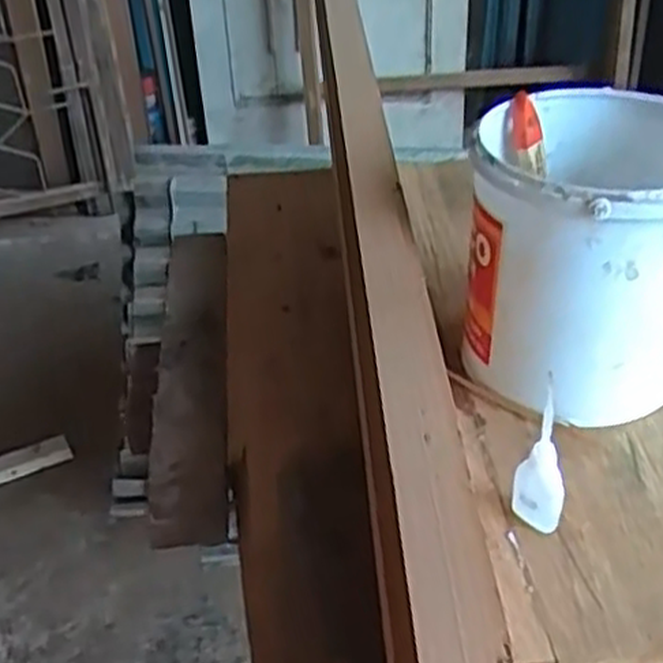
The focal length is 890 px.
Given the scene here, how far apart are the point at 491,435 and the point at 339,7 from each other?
2.191 ft

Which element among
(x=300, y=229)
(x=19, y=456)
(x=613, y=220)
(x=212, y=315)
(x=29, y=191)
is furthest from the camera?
(x=29, y=191)

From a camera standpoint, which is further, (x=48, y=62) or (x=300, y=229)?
(x=48, y=62)

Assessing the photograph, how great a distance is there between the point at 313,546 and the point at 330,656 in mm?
89

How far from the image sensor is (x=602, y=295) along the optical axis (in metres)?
0.605

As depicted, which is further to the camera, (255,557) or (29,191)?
(29,191)

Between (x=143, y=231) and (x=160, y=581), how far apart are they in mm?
706

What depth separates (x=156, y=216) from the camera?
186.3 cm

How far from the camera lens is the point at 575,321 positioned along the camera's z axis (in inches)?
24.60

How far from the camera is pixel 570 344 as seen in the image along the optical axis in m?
0.636

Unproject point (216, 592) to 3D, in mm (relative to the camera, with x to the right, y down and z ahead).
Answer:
(-209, 474, 1608)

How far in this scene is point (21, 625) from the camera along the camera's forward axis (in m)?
1.626

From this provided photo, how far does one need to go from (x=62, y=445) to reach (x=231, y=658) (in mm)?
665

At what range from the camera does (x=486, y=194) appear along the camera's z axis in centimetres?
62.8

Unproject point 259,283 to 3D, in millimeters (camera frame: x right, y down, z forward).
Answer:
(-66, -45, 841)

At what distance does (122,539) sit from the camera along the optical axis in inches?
72.12

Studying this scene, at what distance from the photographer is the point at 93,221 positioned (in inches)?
110.06

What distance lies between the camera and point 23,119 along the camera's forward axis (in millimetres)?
2371

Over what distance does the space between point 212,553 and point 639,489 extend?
3.148 ft

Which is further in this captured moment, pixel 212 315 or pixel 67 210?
pixel 67 210

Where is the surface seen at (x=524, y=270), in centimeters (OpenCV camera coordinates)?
(13.6, -4.3, 62.9)

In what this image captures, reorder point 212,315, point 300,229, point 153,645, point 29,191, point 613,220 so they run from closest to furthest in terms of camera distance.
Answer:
1. point 613,220
2. point 212,315
3. point 300,229
4. point 153,645
5. point 29,191

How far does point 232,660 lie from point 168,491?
98.7cm
